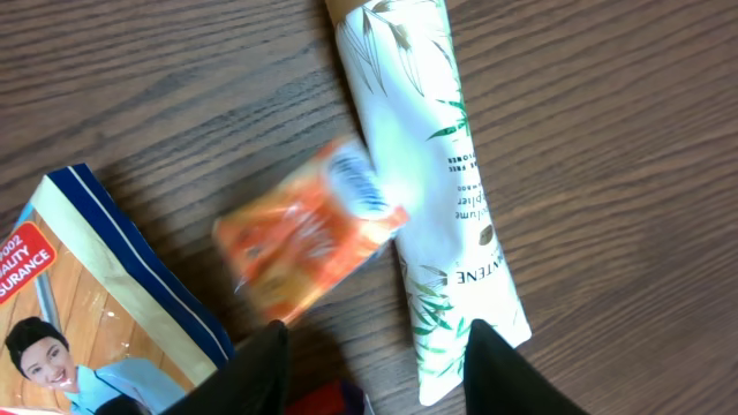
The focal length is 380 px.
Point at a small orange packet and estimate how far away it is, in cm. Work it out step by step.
Position in the image: (301, 236)
Endpoints: (239, 281), (377, 185)
Span in the image = sqrt((377 - 239)**2 + (281 - 185)**2) = 168 px
Physical span ~ 7.3 cm
Depth = focal length * physical span / span in the image = 380 * 7.3 / 168 = 16.5 cm
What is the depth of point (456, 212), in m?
0.16
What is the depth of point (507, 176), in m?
0.22
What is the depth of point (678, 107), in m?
0.24
